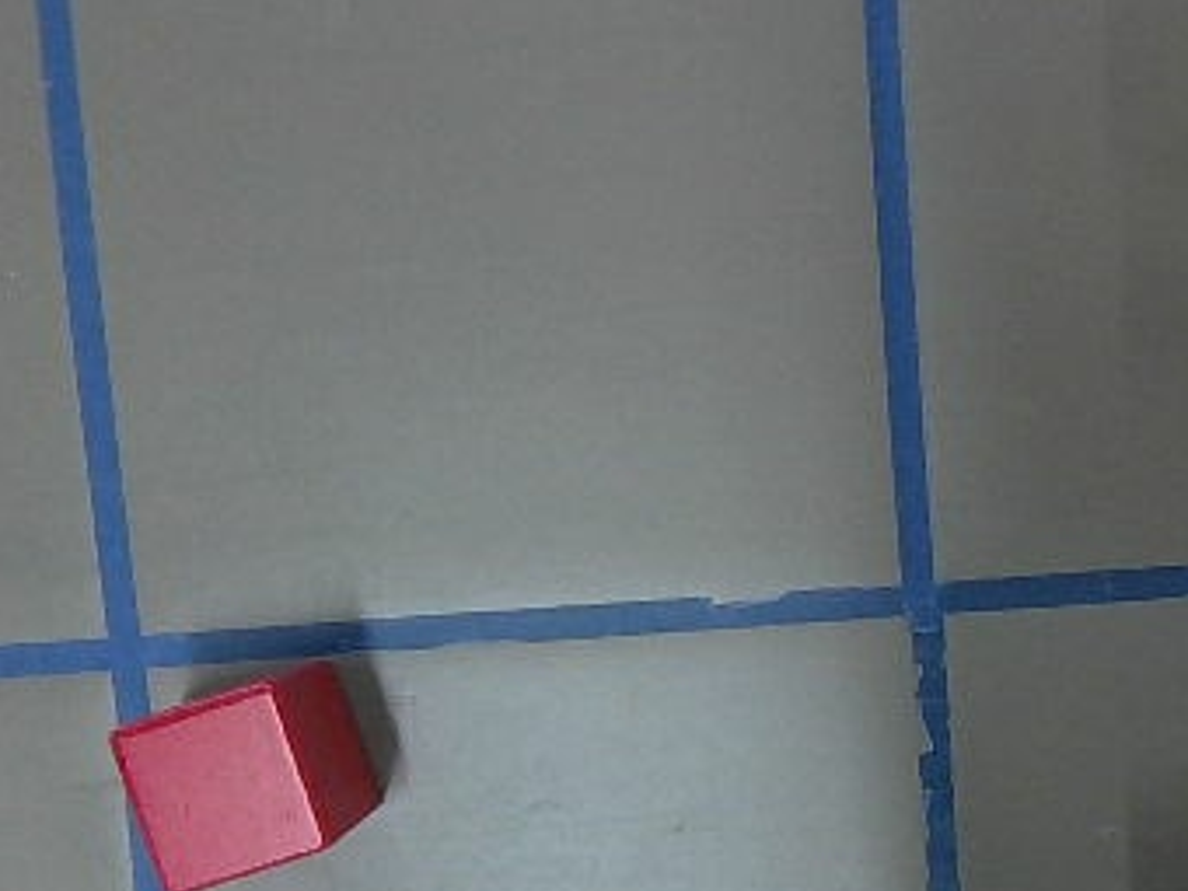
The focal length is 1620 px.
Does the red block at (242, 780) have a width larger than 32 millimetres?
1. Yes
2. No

1. Yes

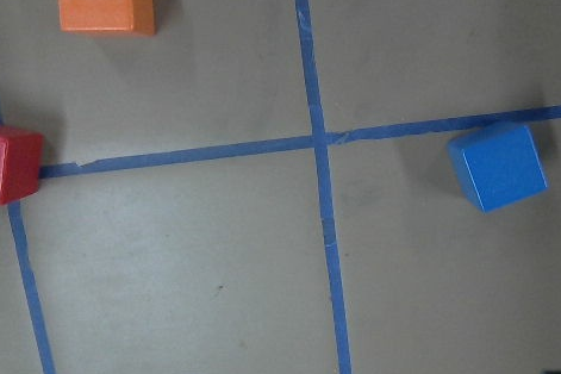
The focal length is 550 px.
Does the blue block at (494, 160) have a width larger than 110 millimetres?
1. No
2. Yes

1. No

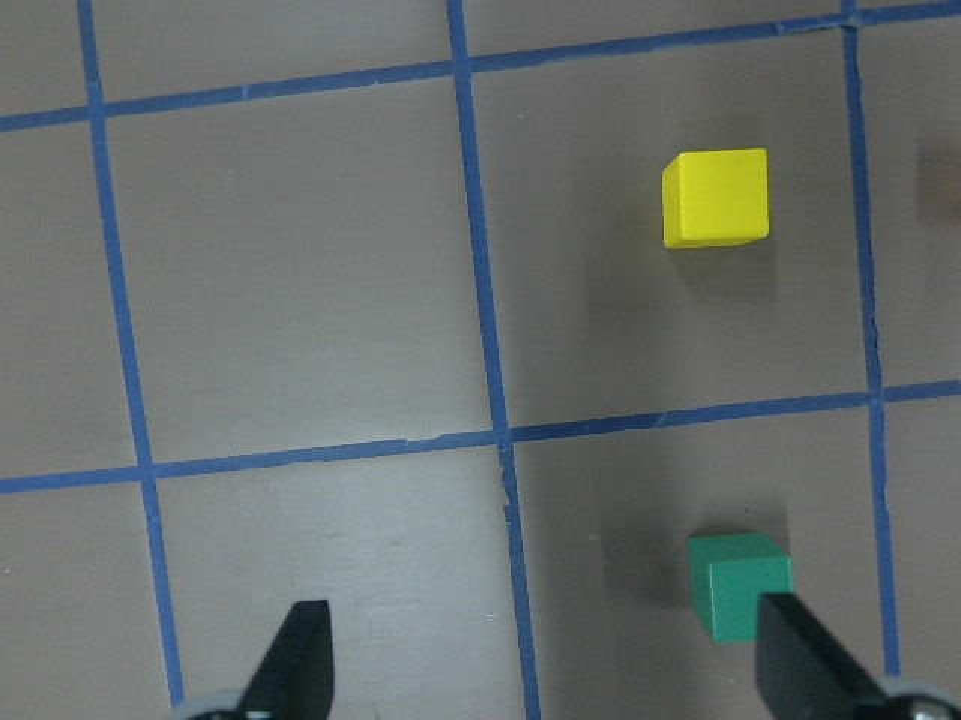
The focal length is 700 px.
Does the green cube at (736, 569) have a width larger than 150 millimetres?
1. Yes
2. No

2. No

